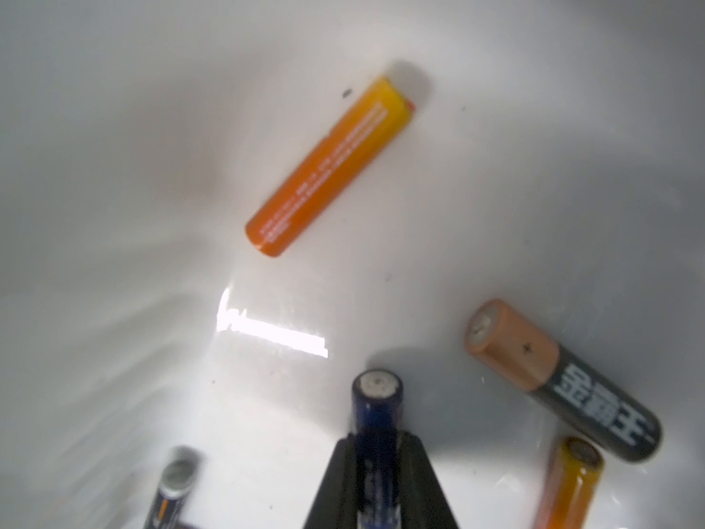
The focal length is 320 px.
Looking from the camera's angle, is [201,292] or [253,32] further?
[201,292]

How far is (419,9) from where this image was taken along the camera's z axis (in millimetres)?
63

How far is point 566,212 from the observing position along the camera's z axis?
0.07 m

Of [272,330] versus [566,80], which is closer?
[566,80]

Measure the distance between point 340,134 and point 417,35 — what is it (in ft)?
0.08

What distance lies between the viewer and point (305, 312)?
0.09 m

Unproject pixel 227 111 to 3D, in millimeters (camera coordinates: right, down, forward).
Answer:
(-29, -33, 76)

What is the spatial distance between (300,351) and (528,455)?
0.07 m

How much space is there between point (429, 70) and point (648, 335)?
0.258 ft

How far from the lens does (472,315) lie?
0.08 meters

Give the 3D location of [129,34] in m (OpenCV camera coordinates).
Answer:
(-0.048, -0.047, 0.072)

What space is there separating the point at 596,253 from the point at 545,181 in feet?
0.07

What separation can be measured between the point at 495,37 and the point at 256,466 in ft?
0.42

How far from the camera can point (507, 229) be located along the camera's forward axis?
0.07 metres

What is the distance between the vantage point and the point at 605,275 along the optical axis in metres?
0.07

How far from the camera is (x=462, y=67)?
64 mm

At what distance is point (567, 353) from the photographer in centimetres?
7.3

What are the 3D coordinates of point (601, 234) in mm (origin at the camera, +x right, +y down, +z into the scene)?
(57, -6, 70)

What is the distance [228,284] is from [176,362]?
3.2cm

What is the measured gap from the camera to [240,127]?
0.252 ft

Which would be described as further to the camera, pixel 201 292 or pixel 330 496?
pixel 201 292
